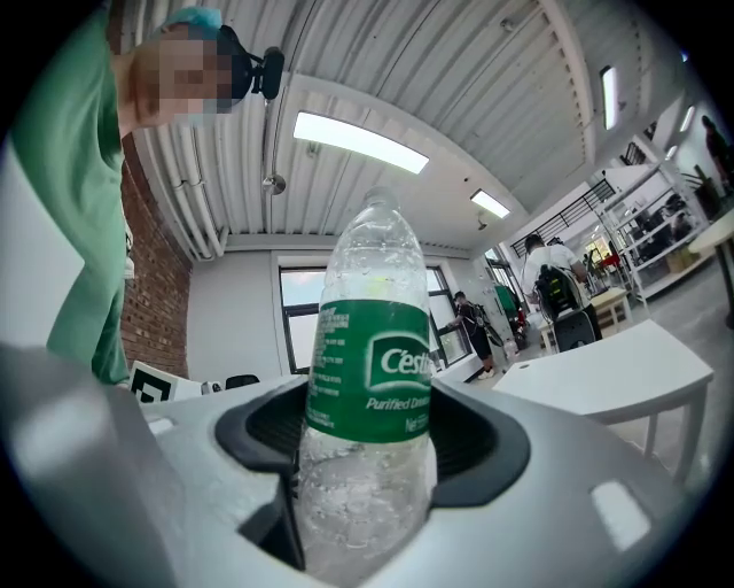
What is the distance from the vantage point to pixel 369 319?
63 millimetres

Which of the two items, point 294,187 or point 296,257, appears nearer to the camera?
point 294,187

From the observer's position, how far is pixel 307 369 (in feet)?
6.698

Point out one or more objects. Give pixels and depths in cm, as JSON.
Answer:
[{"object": "bottle", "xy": [371, 425], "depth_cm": 5.1}]

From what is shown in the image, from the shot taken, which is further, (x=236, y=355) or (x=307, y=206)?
(x=307, y=206)

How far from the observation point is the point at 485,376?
2529 mm

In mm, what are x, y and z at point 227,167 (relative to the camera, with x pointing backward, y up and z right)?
(-1114, 1178, -1309)

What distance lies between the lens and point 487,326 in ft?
8.929

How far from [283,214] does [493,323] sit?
3.956m

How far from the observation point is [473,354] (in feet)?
10.410

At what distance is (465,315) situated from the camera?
2821mm

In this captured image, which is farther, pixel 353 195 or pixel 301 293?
pixel 301 293

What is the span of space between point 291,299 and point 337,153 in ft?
6.203

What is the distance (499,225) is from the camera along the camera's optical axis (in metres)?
3.377

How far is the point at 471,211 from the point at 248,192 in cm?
344.2

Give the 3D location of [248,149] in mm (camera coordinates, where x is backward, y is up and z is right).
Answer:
(-1065, 1267, -1058)

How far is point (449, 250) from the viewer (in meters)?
3.884

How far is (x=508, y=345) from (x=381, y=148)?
3.540m
